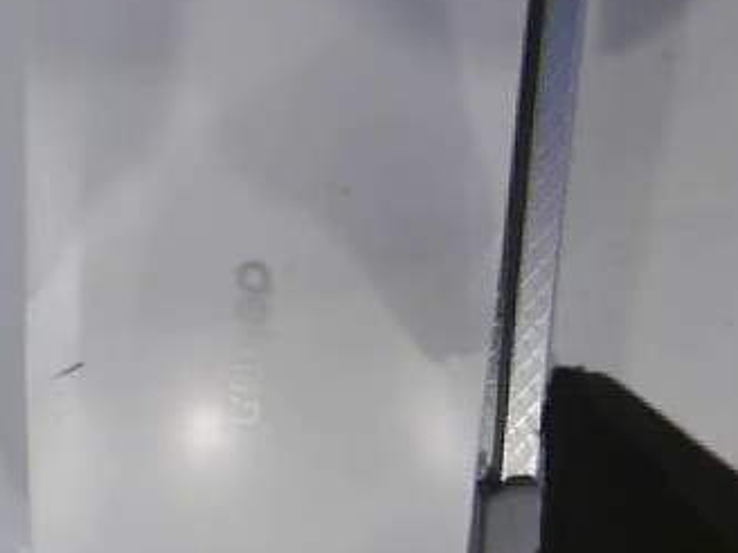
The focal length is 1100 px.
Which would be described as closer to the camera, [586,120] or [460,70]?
[460,70]

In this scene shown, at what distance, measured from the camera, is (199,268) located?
0.471 feet

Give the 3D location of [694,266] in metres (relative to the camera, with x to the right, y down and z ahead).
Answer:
(0.052, -0.002, 0.188)

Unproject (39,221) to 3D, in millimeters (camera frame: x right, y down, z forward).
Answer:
(-44, -7, 143)

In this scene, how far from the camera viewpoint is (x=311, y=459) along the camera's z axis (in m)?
0.153

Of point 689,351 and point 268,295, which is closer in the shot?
point 268,295

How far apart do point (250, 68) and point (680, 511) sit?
0.243 ft

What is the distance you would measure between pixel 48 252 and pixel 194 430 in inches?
1.24

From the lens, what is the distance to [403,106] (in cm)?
13.9

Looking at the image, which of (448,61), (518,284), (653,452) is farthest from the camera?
(518,284)

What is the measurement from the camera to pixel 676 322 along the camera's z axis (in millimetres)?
191

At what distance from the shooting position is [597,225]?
0.608 ft

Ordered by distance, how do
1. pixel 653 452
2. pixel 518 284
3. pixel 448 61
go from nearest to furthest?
1. pixel 653 452
2. pixel 448 61
3. pixel 518 284

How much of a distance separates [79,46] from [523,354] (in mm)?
85

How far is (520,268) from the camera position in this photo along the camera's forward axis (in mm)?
177

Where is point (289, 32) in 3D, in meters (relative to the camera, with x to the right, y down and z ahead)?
(-0.010, -0.031, 0.137)

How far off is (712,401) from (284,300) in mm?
87

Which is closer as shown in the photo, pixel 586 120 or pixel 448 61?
pixel 448 61

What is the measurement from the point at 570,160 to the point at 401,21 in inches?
2.09

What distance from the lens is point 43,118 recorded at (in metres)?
0.139

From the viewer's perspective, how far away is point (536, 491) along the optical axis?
0.183 metres

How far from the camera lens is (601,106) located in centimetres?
17.8

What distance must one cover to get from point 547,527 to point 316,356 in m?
0.040
